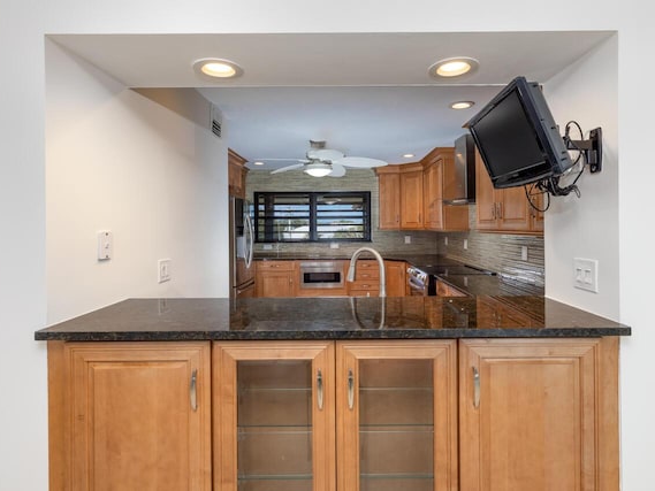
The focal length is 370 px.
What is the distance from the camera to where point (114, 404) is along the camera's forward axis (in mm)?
1242

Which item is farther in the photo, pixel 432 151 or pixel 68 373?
pixel 432 151

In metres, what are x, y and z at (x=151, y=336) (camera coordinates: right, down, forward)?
(-0.58, 0.30, 1.21)

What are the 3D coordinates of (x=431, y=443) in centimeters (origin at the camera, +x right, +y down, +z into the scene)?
(36, 69, 127)

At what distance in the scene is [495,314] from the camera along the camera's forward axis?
4.63 feet

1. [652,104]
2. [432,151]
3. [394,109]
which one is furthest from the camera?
[432,151]

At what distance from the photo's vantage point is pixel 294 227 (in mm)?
5926

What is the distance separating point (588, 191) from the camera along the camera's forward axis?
54.1 inches

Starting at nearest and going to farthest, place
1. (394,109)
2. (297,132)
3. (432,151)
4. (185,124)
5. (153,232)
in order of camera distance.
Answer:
(153,232) < (185,124) < (394,109) < (297,132) < (432,151)

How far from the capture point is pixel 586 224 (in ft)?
4.57

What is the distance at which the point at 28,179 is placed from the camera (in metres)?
1.26

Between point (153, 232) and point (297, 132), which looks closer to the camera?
point (153, 232)

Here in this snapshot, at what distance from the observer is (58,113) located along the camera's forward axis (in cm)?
132

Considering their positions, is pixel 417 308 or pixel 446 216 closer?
pixel 417 308

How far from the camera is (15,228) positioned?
49.7 inches

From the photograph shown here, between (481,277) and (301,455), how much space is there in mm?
2498

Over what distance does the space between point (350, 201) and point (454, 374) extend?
479 cm

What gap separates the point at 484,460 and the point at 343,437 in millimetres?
478

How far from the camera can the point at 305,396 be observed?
1.29 metres

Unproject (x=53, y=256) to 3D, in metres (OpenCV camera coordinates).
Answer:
(-0.96, 0.04, 1.30)

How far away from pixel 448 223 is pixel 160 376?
11.6ft

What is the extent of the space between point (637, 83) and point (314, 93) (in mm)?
1889

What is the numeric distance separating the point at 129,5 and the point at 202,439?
4.86 ft
